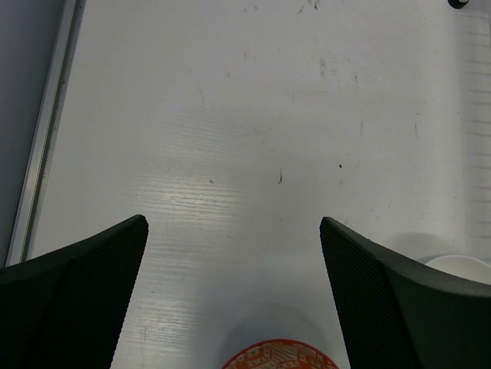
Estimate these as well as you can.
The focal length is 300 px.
Question: How far is the orange bowl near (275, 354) displaced sideways from the gripper fingers? Answer in centimetres. Format: JSON Count right as positive.
Answer: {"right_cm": 2.9}

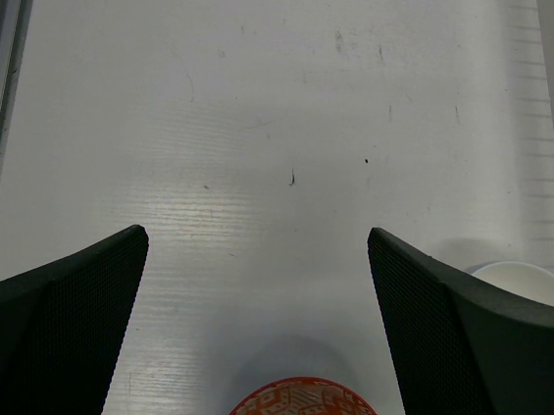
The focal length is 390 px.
Question: How far is the plain white round ceramic bowl near (526, 280) displaced sideways from the gripper fingers? Answer in centimetres. Format: JSON Positive means right.
Answer: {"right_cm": 18.8}

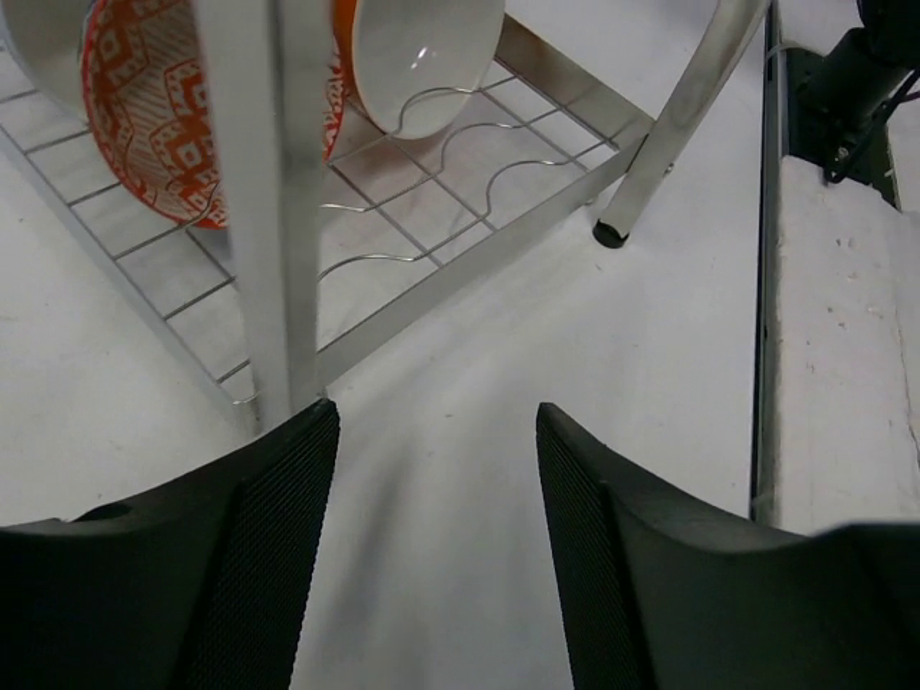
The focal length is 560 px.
Question: How far is the white bowl near (39, 29) displaced sideways from the gripper fingers? Answer in centimetres. Format: JSON Positive means right.
Answer: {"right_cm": -17.8}

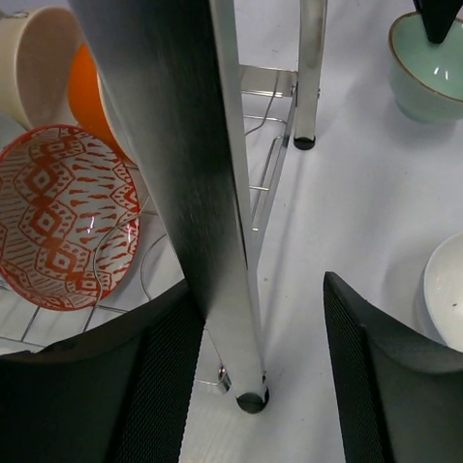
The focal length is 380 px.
Question: How far is the dish rack near (256, 104) displaced sideways from the gripper fingers? Answer in centimetres. Format: JSON Count right as positive.
Answer: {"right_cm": -2.6}

